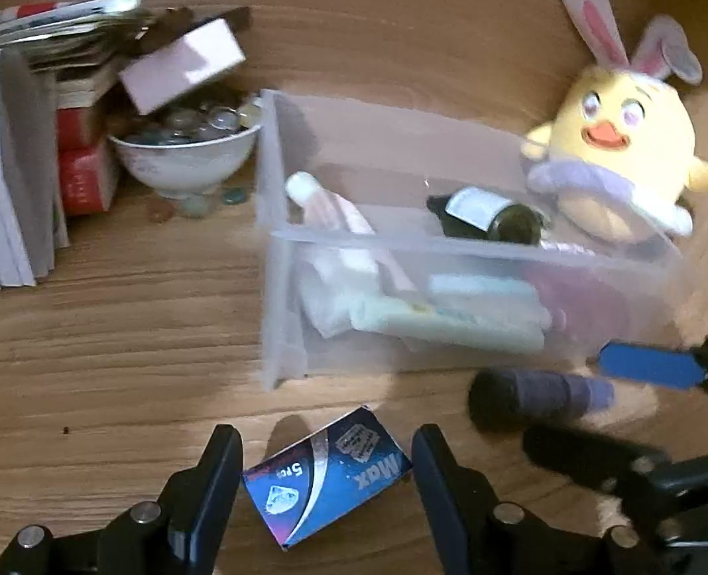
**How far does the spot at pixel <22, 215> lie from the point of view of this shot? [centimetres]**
About 15.0 centimetres.

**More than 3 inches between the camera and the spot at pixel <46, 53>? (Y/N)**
Y.

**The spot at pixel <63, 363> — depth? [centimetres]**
About 14.7 centimetres.

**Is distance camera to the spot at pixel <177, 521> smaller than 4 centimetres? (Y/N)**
N.

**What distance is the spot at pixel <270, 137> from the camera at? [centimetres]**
About 16.7 centimetres.

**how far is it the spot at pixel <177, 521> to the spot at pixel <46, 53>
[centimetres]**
About 19.8 centimetres.

